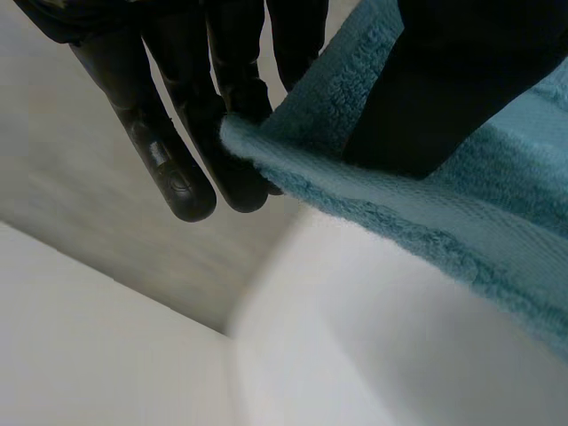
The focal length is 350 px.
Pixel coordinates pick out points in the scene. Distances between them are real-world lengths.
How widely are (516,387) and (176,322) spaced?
46.0 cm

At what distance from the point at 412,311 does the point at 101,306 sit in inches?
15.42

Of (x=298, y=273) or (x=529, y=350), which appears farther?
(x=298, y=273)

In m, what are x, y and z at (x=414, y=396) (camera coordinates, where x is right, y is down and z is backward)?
(0.093, 0.129, -0.247)

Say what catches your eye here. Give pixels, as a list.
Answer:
- teal towel (427, 222)

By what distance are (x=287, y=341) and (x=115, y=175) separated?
1.156 ft

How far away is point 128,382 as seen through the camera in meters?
0.370

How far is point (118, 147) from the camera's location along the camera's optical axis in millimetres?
519

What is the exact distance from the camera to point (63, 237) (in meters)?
0.527

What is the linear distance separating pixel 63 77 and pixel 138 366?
40.2 cm

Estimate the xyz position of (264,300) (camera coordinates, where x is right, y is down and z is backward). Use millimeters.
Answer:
(-32, 134, -552)

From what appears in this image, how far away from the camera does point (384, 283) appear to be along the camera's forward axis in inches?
13.46

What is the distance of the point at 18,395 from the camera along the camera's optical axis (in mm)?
288

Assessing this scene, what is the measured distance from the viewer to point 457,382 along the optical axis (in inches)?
8.97

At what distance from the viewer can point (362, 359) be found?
12.11 inches

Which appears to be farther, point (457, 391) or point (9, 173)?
point (9, 173)

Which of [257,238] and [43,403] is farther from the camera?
[257,238]

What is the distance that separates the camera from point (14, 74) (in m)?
0.469
